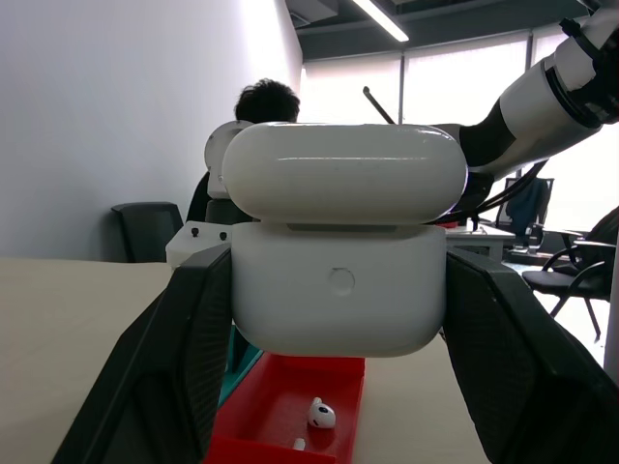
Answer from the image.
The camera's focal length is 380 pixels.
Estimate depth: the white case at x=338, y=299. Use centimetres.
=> Maybe 8.6 centimetres.
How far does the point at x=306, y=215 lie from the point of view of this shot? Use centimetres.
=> It's about 8.3 centimetres away.
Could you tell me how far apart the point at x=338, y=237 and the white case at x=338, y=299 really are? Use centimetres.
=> Roughly 1.4 centimetres.
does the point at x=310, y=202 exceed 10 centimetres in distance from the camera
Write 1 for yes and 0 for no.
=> 0
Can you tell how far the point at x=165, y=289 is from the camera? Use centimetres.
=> 7.3 centimetres or so.
